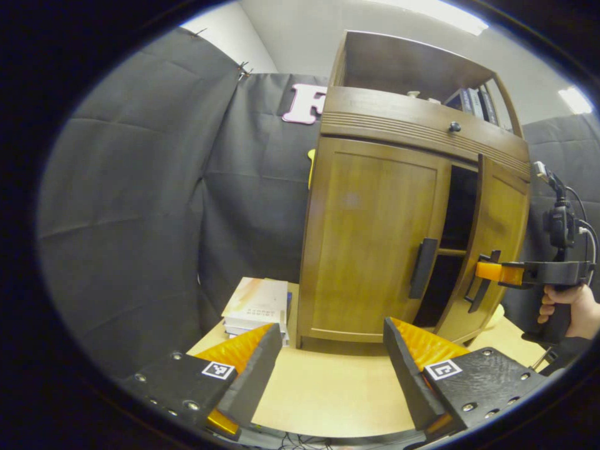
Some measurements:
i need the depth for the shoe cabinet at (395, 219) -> Close to 16.6 cm.
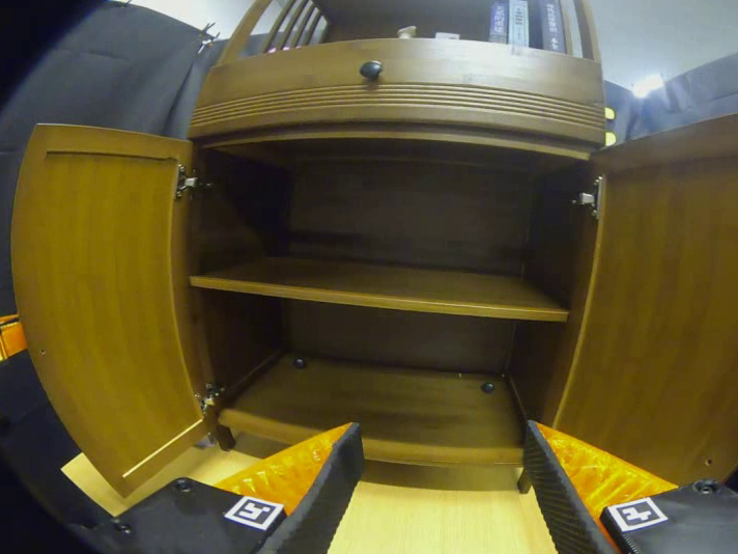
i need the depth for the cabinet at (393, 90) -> Close to 31.6 cm.
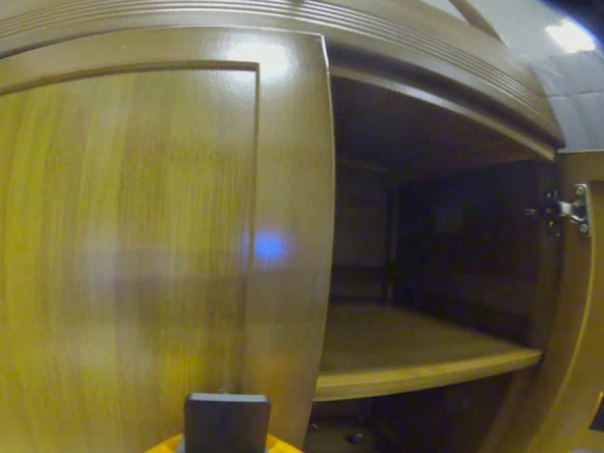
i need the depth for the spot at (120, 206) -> Close to 10.8 cm.
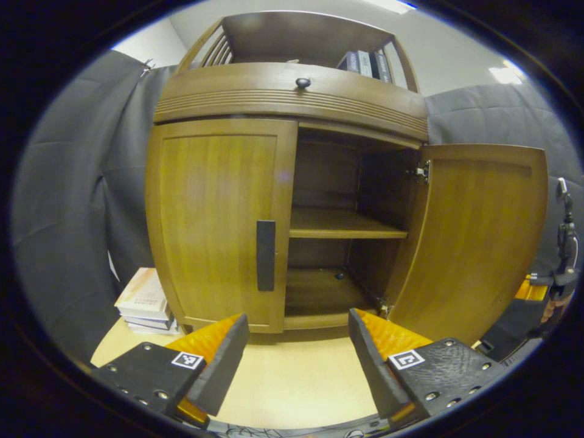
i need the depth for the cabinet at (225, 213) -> Close to 15.3 cm.
